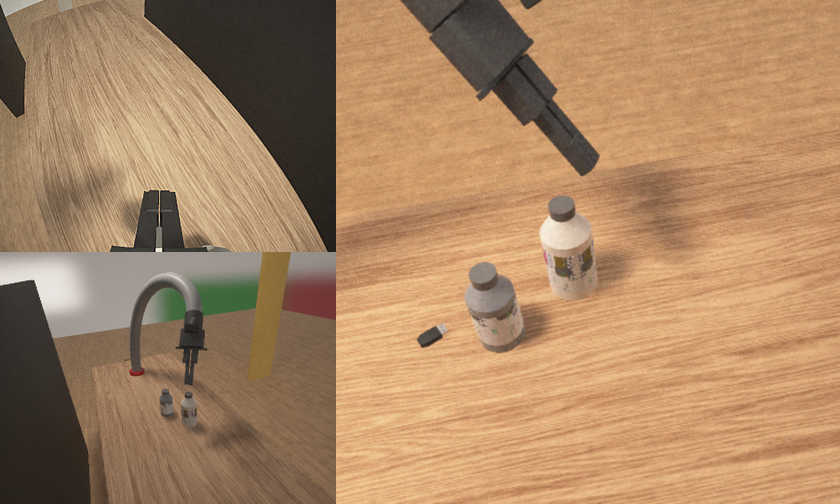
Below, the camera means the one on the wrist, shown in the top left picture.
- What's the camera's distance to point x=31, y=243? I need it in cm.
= 70.1
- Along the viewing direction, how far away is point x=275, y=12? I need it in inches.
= 15.0
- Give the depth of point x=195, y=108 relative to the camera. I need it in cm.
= 46.8
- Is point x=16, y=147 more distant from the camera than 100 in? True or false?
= False
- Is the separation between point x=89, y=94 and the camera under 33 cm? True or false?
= False
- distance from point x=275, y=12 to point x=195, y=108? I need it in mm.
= 373
